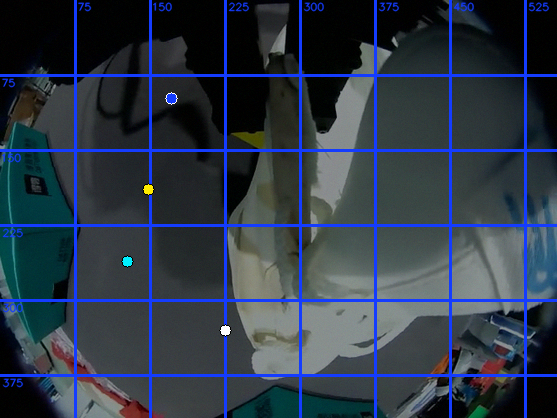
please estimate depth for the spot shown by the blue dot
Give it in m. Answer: 0.179
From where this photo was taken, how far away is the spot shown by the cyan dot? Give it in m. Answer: 0.175
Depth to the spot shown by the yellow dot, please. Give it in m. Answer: 0.179
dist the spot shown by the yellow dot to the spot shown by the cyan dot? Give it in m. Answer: 0.098
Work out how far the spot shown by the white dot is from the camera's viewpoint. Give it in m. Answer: 0.195
